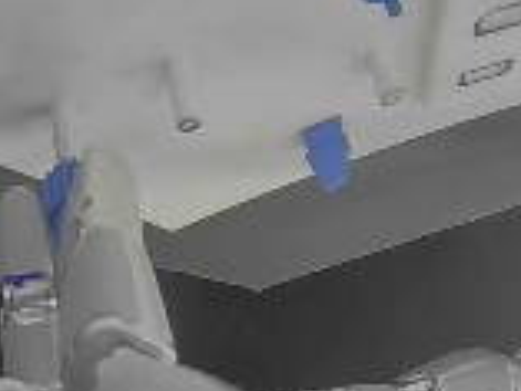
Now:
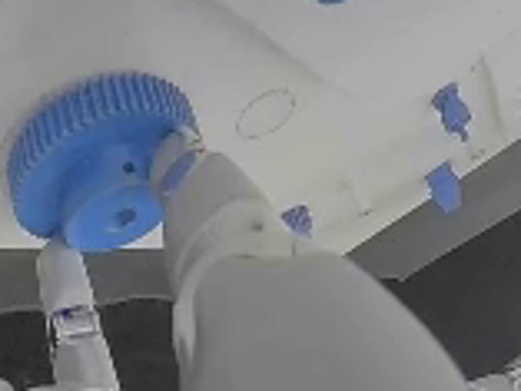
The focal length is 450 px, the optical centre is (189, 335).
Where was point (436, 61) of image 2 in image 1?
out of view
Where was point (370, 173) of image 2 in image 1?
[239, 63]
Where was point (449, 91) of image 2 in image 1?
out of view
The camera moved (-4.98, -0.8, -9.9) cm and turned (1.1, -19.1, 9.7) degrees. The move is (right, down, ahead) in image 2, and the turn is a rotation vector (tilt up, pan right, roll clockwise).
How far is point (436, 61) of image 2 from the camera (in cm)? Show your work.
Match in image 1: out of view, so can't triangulate
Depth ~ 14.4 cm
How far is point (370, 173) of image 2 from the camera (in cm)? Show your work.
Match in image 1: (239, 63)
Lens distortion: too large to triangulate
Depth ~ 24.0 cm
